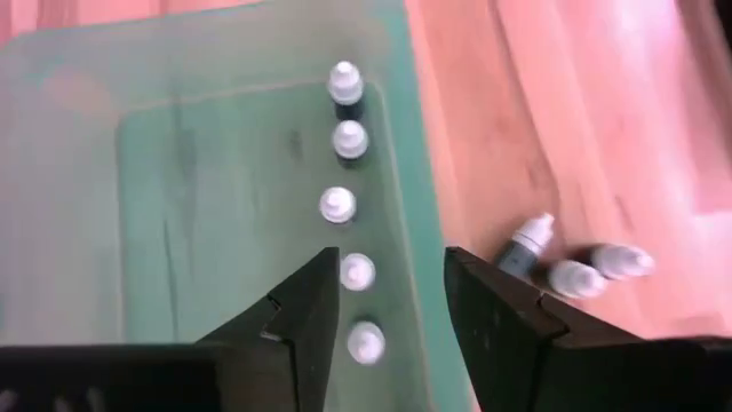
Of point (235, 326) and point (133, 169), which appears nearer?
point (235, 326)

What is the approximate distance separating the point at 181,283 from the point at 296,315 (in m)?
0.177

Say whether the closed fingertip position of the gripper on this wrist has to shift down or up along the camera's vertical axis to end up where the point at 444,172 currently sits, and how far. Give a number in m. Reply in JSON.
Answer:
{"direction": "up", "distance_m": 0.037}

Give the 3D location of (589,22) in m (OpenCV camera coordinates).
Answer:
(0.145, -0.116, 0.236)

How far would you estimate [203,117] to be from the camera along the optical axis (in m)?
0.229

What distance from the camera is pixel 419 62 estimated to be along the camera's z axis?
233 millimetres

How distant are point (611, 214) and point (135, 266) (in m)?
0.281

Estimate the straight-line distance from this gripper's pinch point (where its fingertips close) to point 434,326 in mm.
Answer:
115

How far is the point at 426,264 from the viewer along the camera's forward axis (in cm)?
21.4

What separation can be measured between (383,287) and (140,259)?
5.64 inches

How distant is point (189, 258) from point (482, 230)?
17.1cm

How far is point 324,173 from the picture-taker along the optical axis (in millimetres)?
223

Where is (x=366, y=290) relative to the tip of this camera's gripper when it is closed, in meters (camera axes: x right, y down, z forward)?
(-0.009, 0.031, 0.103)

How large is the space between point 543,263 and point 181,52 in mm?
257

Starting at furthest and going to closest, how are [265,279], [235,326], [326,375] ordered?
[265,279], [326,375], [235,326]

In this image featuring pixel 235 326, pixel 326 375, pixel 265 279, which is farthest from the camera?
pixel 265 279

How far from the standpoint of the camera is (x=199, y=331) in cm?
21.0

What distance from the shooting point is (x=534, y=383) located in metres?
0.063

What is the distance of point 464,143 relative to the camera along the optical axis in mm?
225

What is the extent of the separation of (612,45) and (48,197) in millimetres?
362

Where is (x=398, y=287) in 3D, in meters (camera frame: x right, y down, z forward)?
(0.020, 0.048, 0.212)

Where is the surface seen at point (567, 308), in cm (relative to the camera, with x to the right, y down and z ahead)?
(3.9, 2.0, 7.0)

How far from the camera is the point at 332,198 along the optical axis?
175mm

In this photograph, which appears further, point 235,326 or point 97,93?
point 97,93

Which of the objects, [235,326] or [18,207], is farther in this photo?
[18,207]

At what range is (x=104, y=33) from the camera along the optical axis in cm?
23.9

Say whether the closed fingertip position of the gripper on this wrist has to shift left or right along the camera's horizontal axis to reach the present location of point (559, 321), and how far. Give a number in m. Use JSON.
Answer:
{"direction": "right", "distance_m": 0.024}
